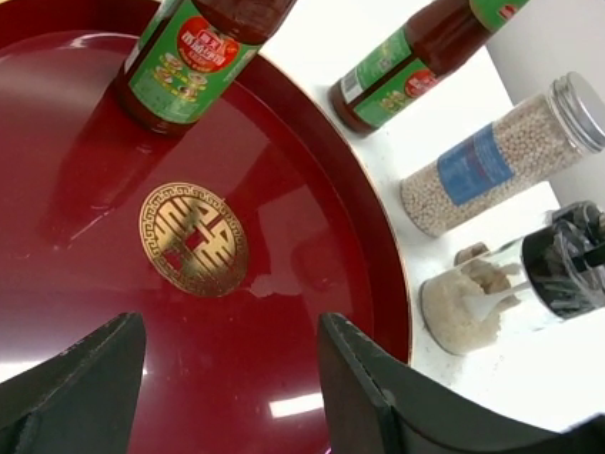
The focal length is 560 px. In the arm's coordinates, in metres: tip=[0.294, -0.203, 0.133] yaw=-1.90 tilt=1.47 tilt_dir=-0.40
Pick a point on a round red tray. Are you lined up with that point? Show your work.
Round red tray: pixel (43, 219)
Going straight down, the gripper lands at: (67, 425)
Offset right in the image ~ -0.030 m
Offset up in the image ~ 0.091 m
Image right, in the arm's axes = (cos(yaw), sin(yaw)) = (cos(-1.90), sin(-1.90)) = (-0.323, -0.946)
Image up, in the arm's axes = (-sin(yaw), cos(yaw)) = (0.946, -0.323)
Move = offset right * image right + offset up * image up = -0.030 * (-0.323, -0.946) + 0.091 * (0.946, -0.323) = (0.096, -0.001) m
Target = tip + move = (0.294, -0.203) + (0.096, -0.001) = (0.390, -0.204) m
Length of the move = sqrt(0.096**2 + (-0.001)**2) = 0.096 m
Lined up (within 0.02 m)? 0.096 >= 0.02, so no
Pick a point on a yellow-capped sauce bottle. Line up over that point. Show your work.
Yellow-capped sauce bottle: pixel (430, 47)
Going straight down, the gripper lands at: (67, 425)
Offset right in the image ~ 0.178 m
Offset up in the image ~ 0.275 m
Image right, in the arm's axes = (cos(yaw), sin(yaw)) = (cos(-1.90), sin(-1.90)) = (-0.323, -0.946)
Image up, in the arm's axes = (-sin(yaw), cos(yaw)) = (0.946, -0.323)
Move = offset right * image right + offset up * image up = 0.178 * (-0.323, -0.946) + 0.275 * (0.946, -0.323) = (0.203, -0.257) m
Target = tip + move = (0.294, -0.203) + (0.203, -0.257) = (0.497, -0.460) m
Length of the move = sqrt(0.203**2 + (-0.257)**2) = 0.328 m
Lined up before moving (within 0.02 m)? 0.328 >= 0.02, so no
